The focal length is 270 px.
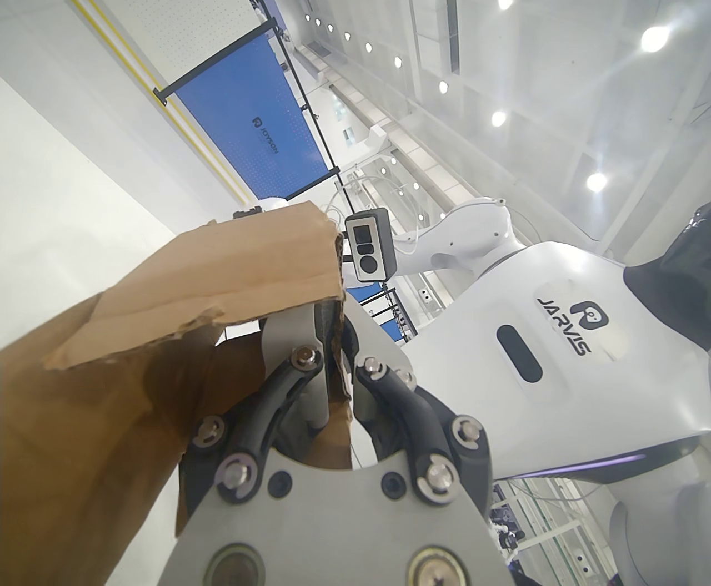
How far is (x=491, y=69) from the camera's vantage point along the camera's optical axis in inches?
149.13

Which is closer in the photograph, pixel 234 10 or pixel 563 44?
pixel 234 10

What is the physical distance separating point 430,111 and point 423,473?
6.679 meters

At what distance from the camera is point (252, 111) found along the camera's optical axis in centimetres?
242.1

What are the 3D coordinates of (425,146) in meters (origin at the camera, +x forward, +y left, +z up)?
(5.717, -1.881, 3.320)

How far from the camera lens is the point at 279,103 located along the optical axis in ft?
7.964

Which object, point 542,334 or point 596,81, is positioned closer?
point 542,334

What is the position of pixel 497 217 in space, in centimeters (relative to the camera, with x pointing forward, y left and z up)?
(41.3, -25.0, 12.6)

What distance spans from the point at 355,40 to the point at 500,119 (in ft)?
12.689

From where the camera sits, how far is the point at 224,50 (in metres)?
2.021

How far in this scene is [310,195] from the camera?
10.855ft

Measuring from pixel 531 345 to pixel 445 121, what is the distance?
20.493 feet

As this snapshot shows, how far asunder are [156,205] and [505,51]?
490.8cm

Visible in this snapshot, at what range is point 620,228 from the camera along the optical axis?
11.385 ft

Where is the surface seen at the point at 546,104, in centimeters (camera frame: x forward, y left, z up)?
(345.8, -289.4, 270.1)

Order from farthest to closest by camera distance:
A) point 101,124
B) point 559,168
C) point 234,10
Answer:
point 559,168, point 234,10, point 101,124

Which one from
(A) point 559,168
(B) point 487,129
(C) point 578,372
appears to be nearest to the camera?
(C) point 578,372

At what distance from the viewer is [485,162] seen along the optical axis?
4765 millimetres

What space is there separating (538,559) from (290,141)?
24.314 feet

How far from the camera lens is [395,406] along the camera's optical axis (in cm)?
7.7

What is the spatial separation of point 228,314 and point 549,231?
5.705 m

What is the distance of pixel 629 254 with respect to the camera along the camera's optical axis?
3536 mm

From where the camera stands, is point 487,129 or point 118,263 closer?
point 118,263
